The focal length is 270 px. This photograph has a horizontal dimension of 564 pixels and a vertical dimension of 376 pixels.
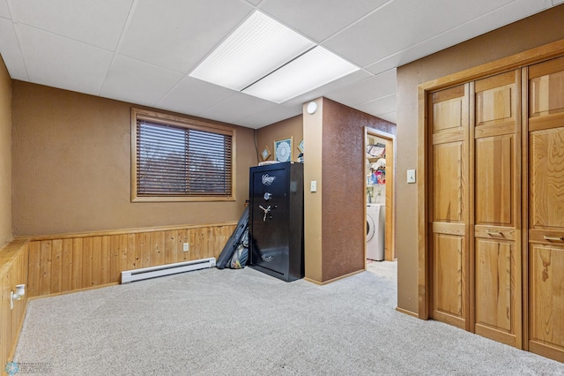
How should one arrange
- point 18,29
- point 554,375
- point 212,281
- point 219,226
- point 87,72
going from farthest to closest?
1. point 219,226
2. point 212,281
3. point 87,72
4. point 18,29
5. point 554,375

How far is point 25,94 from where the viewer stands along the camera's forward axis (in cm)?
289

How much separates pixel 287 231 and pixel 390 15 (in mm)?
2466

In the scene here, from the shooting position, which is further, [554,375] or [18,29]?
[18,29]

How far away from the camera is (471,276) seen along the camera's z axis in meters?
2.15

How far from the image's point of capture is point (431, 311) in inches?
92.7

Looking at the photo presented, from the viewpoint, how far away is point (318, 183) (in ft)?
10.8

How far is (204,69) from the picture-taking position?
2.62 meters

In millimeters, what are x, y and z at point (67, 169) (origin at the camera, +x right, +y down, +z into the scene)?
(-2486, -219, 3125)

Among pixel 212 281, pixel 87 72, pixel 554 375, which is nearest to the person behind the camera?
pixel 554 375

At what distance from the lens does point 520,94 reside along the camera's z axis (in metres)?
1.93

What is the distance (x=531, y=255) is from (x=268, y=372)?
1953mm

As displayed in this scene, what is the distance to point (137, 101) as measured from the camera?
345 cm

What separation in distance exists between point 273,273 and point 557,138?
3029 millimetres

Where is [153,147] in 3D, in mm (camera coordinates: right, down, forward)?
(-1789, -559, 3764)

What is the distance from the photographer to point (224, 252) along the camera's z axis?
13.5 ft

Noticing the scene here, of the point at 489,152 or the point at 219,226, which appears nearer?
the point at 489,152

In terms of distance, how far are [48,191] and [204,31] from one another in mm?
2566

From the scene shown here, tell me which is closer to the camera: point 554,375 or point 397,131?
point 554,375

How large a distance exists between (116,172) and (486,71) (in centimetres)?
397

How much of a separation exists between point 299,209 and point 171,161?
6.50ft

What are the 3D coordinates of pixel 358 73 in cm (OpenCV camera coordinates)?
(75, -113, 266)

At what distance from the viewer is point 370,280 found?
3.45 m
